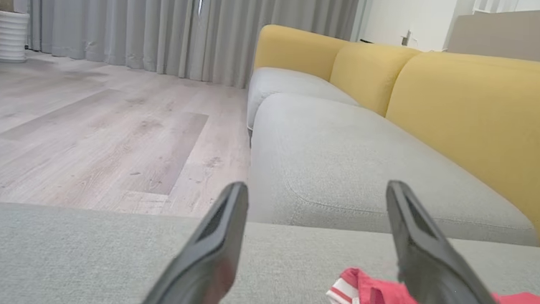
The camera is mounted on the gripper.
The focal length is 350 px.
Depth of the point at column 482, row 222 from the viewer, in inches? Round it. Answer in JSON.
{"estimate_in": 24}

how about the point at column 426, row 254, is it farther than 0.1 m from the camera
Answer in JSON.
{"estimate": false}

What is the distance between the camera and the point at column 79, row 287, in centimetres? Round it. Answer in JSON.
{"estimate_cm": 27}

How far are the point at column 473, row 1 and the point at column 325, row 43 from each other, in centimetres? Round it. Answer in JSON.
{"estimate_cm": 118}

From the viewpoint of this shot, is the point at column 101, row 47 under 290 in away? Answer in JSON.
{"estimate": true}

